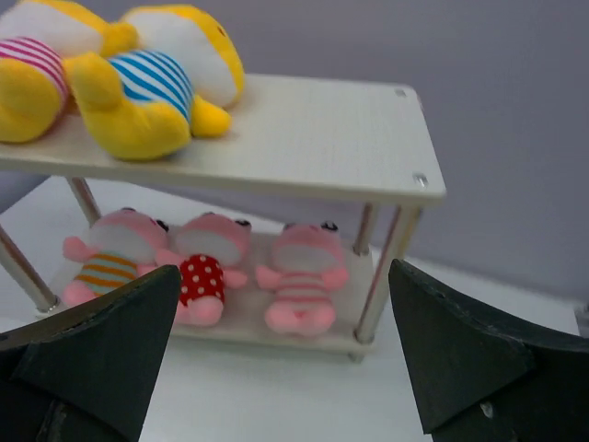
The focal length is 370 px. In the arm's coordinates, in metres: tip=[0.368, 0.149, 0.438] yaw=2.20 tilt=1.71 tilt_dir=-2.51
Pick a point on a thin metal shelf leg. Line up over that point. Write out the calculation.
Thin metal shelf leg: pixel (406, 218)
Going straight down, the gripper lands at: (285, 356)
Error right in the image ≈ 0.108 m
Error up in the image ≈ 0.154 m
Image right, in the arm's axes = (cos(yaw), sin(yaw)) = (cos(2.20), sin(2.20)) = (-0.589, 0.808)
Image up, in the arm's axes = (-sin(yaw), cos(yaw)) = (-0.808, -0.589)
Move = error right × image right + error up × image up = 0.108 × (-0.589, 0.808) + 0.154 × (-0.808, -0.589) = (-0.188, -0.003) m
Goal = tip + move = (0.368, 0.149) + (-0.188, -0.003) = (0.180, 0.146) m
Length of the move = √((-0.188)² + (-0.003)²) = 0.188 m
Lined up already (within 0.02 m)? 0.188 ≥ 0.02, so no
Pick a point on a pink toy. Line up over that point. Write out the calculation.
Pink toy: pixel (309, 271)
Going straight down, the gripper lands at: (285, 356)
Error right in the image ≈ 0.028 m
Error up in the image ≈ 0.230 m
Image right, in the arm's axes = (cos(yaw), sin(yaw)) = (cos(2.20), sin(2.20)) = (-0.589, 0.808)
Image up, in the arm's axes = (-sin(yaw), cos(yaw)) = (-0.808, -0.589)
Move = error right × image right + error up × image up = 0.028 × (-0.589, 0.808) + 0.230 × (-0.808, -0.589) = (-0.202, -0.113) m
Goal = tip + move = (0.368, 0.149) + (-0.202, -0.113) = (0.166, 0.036) m
Length of the move = √((-0.202)² + (-0.113)²) = 0.231 m
Lined up already (within 0.02 m)? 0.231 ≥ 0.02, so no
